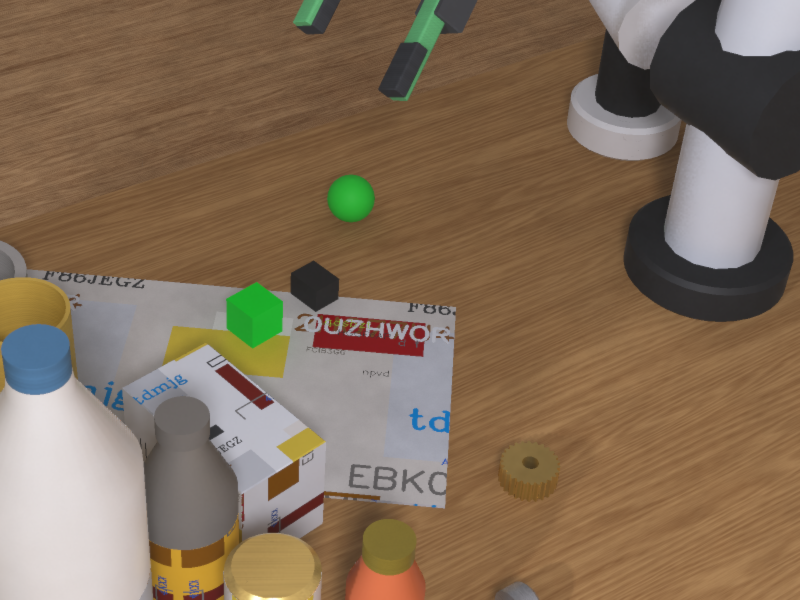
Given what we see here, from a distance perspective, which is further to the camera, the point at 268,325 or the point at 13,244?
the point at 13,244

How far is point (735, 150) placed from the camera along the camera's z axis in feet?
3.611

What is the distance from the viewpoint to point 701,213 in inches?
46.17

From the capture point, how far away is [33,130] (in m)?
2.770

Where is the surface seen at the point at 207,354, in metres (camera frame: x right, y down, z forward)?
(-0.129, 0.037, 1.018)

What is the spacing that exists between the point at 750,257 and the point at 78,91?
192.8cm

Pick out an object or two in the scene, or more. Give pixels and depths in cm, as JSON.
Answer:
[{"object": "block", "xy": [314, 286], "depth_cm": 117.0}, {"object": "bottle", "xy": [189, 504], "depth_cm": 83.4}]

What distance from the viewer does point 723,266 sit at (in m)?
1.198

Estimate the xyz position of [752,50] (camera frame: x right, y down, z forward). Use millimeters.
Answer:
(251, -178, 1080)

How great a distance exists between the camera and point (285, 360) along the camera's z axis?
1.135 metres

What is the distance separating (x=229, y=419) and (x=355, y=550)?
12.3 centimetres

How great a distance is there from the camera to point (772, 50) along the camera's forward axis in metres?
1.075

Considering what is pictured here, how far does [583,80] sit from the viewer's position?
1.401m

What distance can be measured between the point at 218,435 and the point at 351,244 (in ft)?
1.070

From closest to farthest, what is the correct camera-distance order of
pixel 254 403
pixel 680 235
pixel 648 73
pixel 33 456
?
pixel 33 456 < pixel 254 403 < pixel 680 235 < pixel 648 73

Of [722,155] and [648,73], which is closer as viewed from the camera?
[722,155]

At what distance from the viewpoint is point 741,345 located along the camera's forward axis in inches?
46.60

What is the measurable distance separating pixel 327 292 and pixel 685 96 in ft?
1.015
